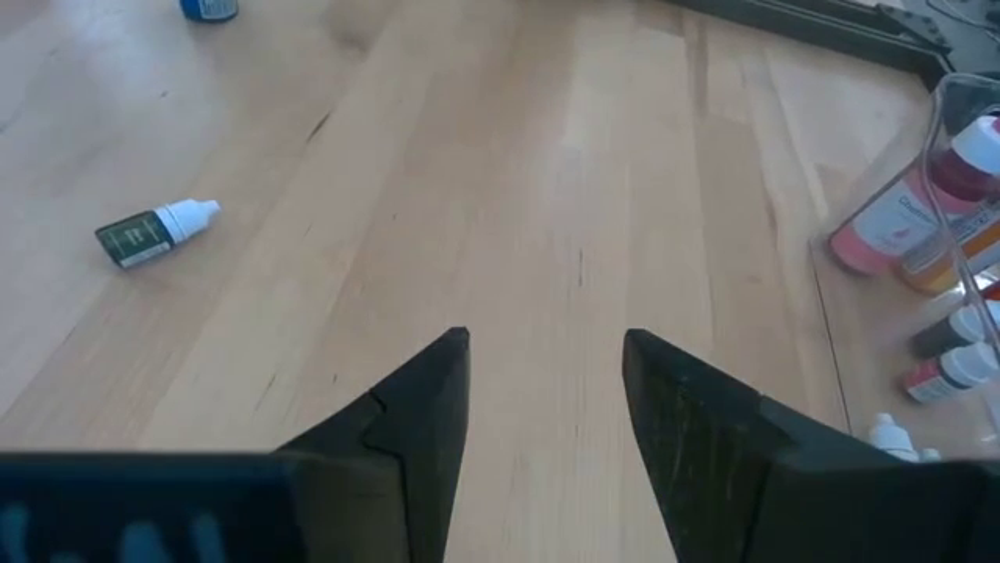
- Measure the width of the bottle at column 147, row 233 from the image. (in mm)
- 18 millimetres
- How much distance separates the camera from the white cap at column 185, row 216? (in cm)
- 22.5 centimetres
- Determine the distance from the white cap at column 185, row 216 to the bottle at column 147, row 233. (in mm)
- 16 millimetres
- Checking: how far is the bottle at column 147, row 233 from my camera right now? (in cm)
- 21.6 centimetres
